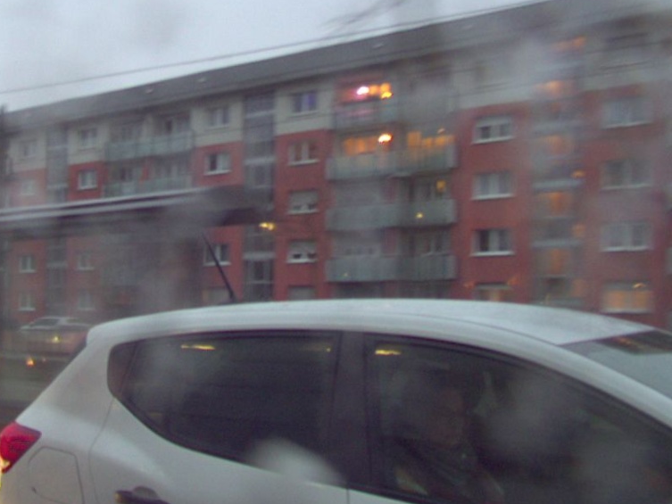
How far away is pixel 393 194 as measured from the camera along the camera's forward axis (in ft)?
155

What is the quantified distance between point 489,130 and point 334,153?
25.9 feet

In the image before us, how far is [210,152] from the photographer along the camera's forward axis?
172 ft

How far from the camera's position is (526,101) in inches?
1751

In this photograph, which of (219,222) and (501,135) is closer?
(219,222)

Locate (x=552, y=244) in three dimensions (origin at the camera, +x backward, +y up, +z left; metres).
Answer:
(-43.58, 0.25, -9.48)

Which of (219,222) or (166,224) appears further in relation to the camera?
(219,222)

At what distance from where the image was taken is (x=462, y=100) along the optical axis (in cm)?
4574

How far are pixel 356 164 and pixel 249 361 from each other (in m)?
44.9

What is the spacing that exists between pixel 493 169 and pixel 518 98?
3.29 meters

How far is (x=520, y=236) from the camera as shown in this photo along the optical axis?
44.0 meters

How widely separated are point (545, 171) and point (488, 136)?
11.3 feet

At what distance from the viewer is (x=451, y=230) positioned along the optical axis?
152 ft

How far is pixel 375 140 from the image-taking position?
4920 centimetres

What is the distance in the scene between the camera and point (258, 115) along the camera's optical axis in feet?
168

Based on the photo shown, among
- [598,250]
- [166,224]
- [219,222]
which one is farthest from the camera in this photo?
[598,250]

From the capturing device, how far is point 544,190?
1727 inches

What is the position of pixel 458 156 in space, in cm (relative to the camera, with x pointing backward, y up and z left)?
(-4562, 445, -561)

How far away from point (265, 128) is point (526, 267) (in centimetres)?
1796

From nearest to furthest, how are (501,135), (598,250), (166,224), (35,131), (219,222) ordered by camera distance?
(166,224) → (219,222) → (598,250) → (501,135) → (35,131)

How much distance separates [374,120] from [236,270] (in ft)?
36.7

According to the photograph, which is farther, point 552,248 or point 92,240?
point 552,248

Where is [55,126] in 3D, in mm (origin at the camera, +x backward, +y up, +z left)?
(-57834, 8331, 18659)
